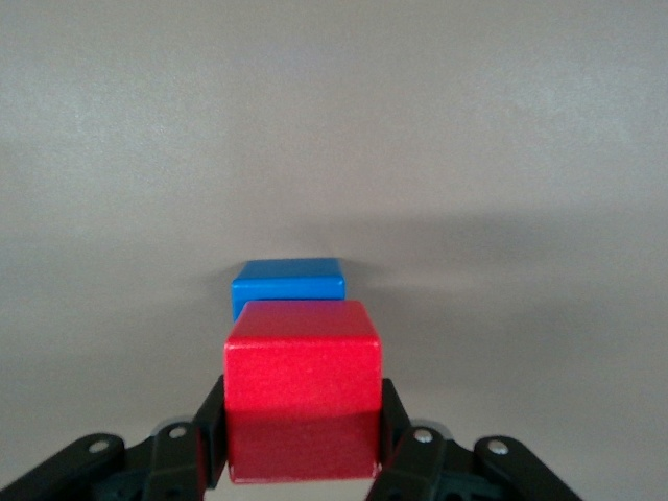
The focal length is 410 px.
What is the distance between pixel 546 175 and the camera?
22.0 centimetres

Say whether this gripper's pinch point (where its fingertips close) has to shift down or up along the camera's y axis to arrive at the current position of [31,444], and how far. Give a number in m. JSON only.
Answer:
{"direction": "down", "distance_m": 0.051}

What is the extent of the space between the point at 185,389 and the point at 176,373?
1.1 centimetres

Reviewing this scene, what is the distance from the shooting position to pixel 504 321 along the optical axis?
0.233 metres

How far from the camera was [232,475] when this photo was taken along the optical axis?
0.436 feet

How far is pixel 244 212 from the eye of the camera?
0.215m

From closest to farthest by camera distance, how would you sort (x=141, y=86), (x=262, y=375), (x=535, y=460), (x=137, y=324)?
(x=535, y=460) → (x=262, y=375) → (x=141, y=86) → (x=137, y=324)

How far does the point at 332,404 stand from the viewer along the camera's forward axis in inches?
5.30

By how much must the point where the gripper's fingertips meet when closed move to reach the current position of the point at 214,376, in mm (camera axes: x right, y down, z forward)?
(-59, 11, 66)

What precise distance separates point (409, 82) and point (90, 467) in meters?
0.204

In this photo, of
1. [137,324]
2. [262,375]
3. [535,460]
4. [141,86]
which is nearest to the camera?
[535,460]

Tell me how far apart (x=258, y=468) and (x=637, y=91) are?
10.19 inches

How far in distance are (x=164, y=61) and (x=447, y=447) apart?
0.209m

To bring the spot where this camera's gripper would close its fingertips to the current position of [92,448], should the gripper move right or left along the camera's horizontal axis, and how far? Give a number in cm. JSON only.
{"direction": "left", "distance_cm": 5.4}

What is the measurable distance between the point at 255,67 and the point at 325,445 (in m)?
0.176

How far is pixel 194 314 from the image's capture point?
0.223 meters

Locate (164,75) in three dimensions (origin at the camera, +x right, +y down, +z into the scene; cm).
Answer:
(-8.7, -8.9, 20.1)

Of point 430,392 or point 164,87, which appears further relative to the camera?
point 430,392

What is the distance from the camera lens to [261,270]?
0.196m

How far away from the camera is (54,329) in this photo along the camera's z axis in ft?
0.722

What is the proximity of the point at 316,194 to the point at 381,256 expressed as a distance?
0.049m

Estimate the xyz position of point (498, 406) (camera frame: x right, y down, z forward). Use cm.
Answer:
(9.8, 9.3, 24.2)

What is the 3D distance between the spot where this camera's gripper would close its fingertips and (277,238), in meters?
0.089

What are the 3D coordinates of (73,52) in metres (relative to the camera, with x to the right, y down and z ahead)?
(-0.130, -0.098, 0.197)

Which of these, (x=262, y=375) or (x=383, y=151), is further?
(x=383, y=151)

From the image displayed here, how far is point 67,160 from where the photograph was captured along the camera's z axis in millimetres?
206

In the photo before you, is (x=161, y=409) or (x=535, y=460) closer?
(x=535, y=460)
